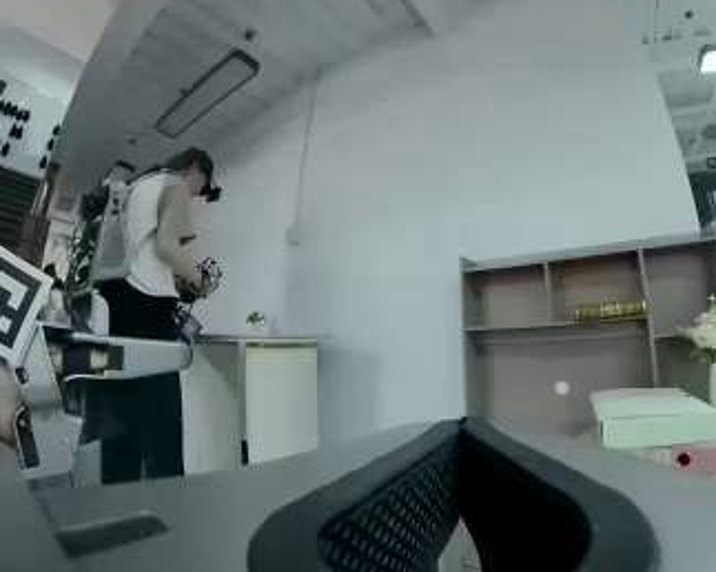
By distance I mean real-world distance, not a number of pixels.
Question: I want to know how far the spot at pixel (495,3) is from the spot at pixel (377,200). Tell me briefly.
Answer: 4.3ft or so.

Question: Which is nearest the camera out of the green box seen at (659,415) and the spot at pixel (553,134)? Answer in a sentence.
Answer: The green box seen at (659,415) is closer.

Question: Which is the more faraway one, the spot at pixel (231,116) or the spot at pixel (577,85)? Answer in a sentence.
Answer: My answer is the spot at pixel (231,116).

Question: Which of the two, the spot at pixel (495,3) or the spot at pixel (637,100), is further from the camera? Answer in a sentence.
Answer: That's the spot at pixel (495,3).

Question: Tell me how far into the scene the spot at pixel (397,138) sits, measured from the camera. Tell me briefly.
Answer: Estimated at 5.3ft.

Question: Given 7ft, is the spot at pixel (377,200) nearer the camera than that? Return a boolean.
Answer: True

